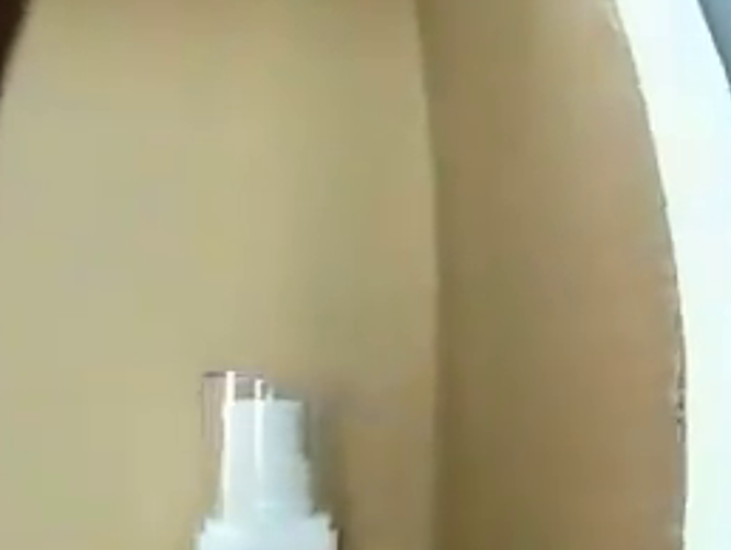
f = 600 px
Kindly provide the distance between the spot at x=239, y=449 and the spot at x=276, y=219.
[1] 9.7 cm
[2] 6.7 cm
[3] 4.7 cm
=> 2
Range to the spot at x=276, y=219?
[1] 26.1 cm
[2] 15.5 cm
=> 2
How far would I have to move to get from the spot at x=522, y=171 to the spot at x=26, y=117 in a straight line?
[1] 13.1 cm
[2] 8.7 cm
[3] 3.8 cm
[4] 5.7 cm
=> 1
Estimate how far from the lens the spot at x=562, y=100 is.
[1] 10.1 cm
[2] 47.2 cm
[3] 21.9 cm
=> 1
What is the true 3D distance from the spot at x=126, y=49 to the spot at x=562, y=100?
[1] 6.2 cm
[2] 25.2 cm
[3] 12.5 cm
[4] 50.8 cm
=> 3
